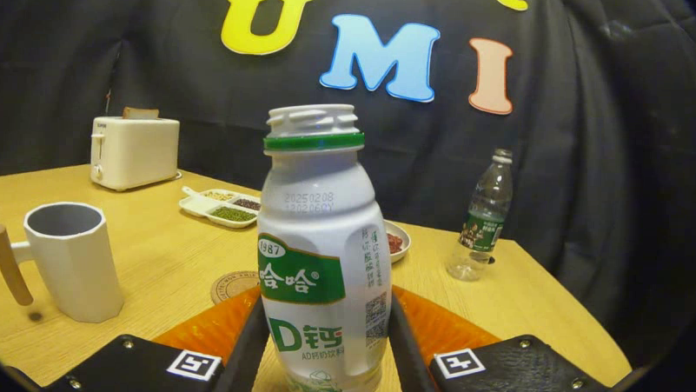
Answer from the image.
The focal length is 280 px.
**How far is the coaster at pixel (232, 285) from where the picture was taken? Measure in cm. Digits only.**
28.1

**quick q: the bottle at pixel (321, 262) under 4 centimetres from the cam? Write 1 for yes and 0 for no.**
0

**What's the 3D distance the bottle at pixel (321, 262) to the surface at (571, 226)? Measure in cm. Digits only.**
95.0

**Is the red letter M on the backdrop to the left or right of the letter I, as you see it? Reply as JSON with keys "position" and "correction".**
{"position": "left", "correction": "The letter M is blue, not red."}

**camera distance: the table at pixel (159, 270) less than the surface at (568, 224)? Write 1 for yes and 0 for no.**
1

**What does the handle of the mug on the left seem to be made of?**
The mug's handle seems to be made of wood.

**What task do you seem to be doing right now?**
I seem to be grasping or handling an uncapped white drink bottle with my gripper.

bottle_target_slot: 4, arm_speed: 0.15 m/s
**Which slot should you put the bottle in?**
The bottle should go in slot 4.

